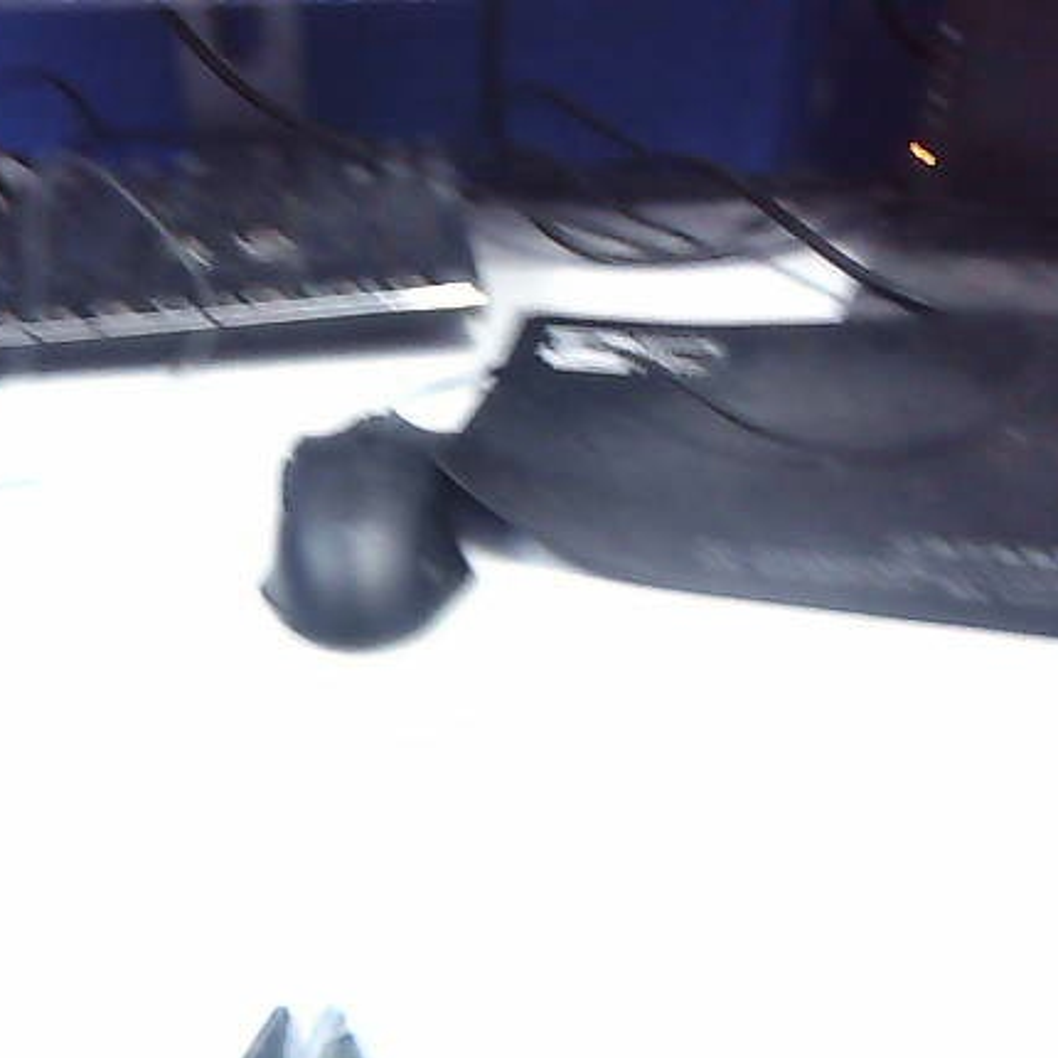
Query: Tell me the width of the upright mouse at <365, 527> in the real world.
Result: 55 mm
